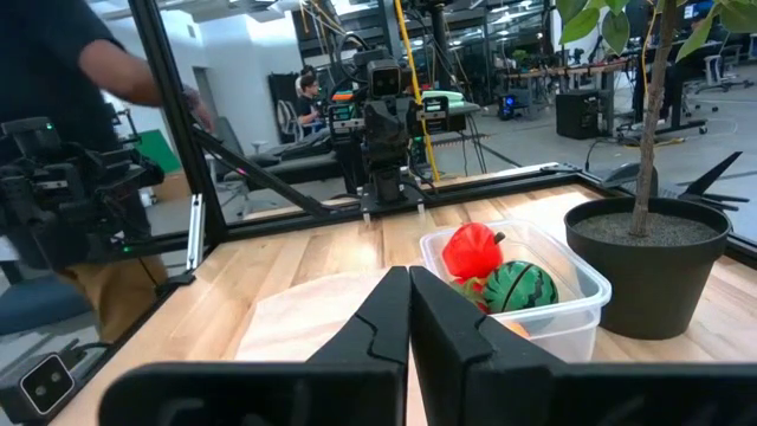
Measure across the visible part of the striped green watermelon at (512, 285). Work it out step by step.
Actual size ~ 5.7 cm
Edge pixels: (483, 291), (551, 279)
Size in pixels = sqrt((551 - 483)**2 + (291 - 279)**2) = 69 px
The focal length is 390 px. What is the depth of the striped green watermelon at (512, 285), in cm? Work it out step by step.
Depth = focal length * actual size / size in pixels = 390 * 5.7 / 69 = 32.2 cm
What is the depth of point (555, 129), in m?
4.852
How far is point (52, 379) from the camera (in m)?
0.379
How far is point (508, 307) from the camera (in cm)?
32.0
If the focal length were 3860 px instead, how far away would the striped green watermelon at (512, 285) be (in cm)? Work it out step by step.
Depth = focal length * actual size / size in pixels = 3860 * 5.7 / 69 = 318.9 cm
